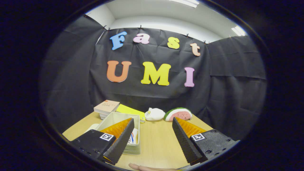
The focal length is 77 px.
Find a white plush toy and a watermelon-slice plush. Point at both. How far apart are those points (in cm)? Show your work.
White plush toy: pixel (154, 114), depth ≈ 61.0 cm
Watermelon-slice plush: pixel (179, 114), depth ≈ 63.2 cm
Offset in the image plane ≈ 22.8 cm
Depth offset = 63.2 - 61.0 = 2.2 cm
Straight-line distance = √(offset in the image plane² + depth offset²) = √(22.8² + 2.2²) = 22.9 cm
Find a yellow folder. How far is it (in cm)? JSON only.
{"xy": [130, 110], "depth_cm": 62.3}
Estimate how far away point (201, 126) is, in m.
0.469
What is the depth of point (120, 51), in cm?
81.4
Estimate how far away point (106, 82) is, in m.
0.819
